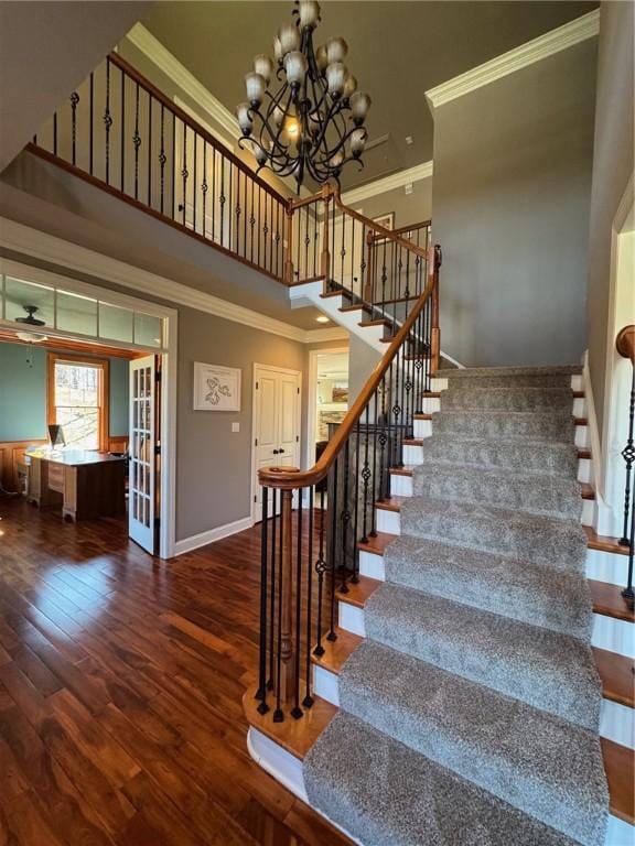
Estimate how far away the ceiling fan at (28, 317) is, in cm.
263.3
